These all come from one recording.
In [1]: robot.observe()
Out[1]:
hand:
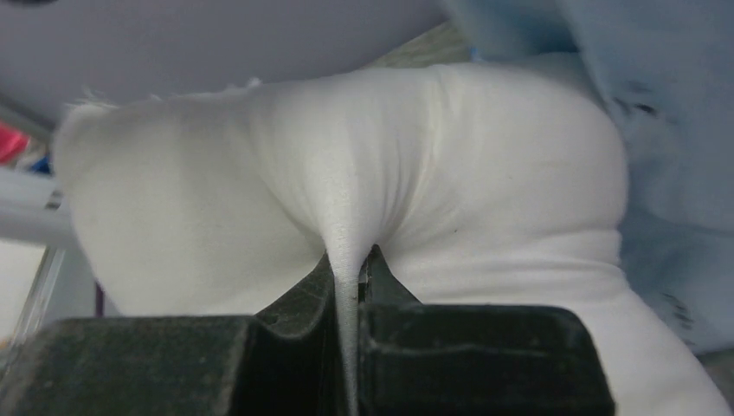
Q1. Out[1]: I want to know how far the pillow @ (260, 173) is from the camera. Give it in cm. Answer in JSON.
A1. {"value_cm": 15.6}

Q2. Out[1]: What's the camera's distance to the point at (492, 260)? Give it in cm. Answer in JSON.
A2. {"value_cm": 16.5}

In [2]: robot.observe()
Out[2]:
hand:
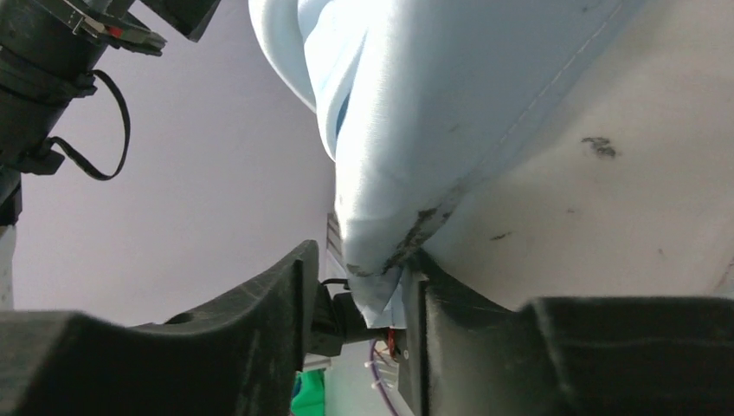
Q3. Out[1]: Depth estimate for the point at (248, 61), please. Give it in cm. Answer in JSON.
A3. {"value_cm": 54.4}

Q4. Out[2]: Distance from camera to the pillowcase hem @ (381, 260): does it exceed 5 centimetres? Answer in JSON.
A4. {"value": true}

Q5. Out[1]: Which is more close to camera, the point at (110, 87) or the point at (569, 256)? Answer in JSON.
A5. {"value": "point at (569, 256)"}

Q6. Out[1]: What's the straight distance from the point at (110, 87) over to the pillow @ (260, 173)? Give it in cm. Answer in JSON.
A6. {"value_cm": 53.1}

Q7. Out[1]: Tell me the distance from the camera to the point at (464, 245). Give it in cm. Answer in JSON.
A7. {"value_cm": 16.4}

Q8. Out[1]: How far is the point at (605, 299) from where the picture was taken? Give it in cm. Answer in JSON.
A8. {"value_cm": 17.3}

